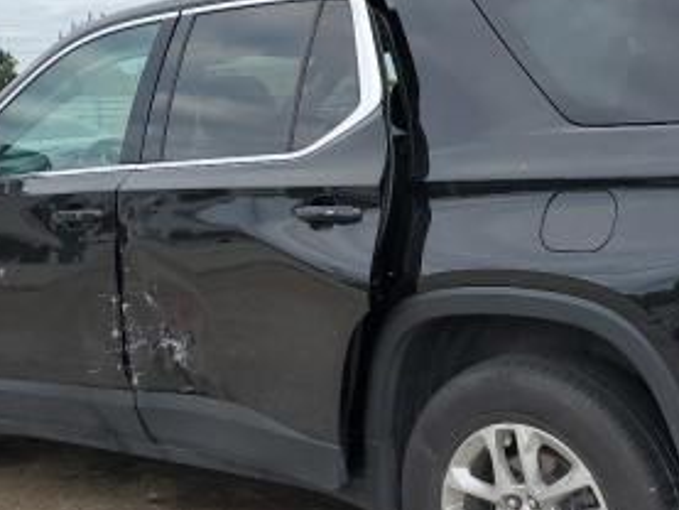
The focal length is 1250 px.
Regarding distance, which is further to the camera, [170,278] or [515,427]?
[170,278]

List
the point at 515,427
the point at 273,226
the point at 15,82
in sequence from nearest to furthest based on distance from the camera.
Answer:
the point at 515,427, the point at 273,226, the point at 15,82

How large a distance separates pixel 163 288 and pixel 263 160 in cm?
55

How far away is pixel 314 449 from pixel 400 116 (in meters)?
0.97

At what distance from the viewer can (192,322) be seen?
3832mm

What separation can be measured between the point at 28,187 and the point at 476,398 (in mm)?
2035

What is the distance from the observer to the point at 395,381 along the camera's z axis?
3359mm

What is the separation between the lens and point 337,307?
3378 mm

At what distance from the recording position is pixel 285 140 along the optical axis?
3.64m

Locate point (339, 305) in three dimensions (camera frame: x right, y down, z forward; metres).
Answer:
(0.00, 0.14, 3.37)

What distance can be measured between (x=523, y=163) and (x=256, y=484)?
2352 mm

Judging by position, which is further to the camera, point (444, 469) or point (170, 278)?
point (170, 278)

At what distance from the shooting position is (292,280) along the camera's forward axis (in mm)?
3503

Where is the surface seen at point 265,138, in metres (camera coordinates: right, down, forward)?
(-0.21, -0.34, 3.71)

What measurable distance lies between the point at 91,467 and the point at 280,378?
6.49 ft

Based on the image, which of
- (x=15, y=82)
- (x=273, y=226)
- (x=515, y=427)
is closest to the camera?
(x=515, y=427)

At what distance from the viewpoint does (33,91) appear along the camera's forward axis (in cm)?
464

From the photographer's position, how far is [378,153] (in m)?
3.34

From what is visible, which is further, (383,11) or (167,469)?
(167,469)

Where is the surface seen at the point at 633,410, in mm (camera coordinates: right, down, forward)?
(689, 365, 2866)

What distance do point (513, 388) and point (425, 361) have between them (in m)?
0.42

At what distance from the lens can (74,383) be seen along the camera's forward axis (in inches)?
170

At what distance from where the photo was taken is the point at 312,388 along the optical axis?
11.5 ft
